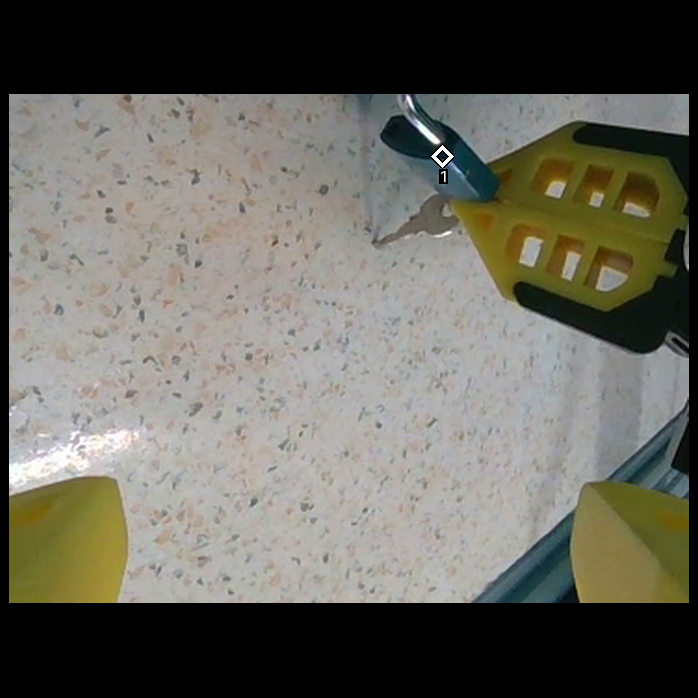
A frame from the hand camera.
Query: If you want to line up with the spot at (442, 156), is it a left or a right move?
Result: Right
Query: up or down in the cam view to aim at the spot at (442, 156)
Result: Up
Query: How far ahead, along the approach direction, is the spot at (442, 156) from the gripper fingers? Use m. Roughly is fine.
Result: 0.10 m
